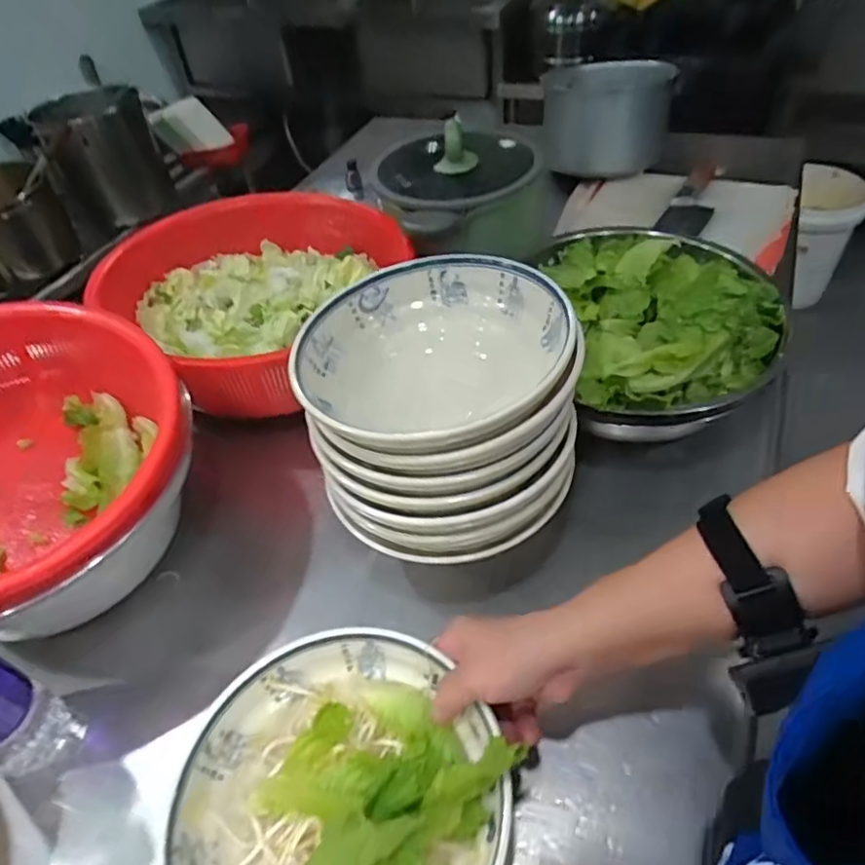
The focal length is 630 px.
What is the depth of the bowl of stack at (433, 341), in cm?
50.1
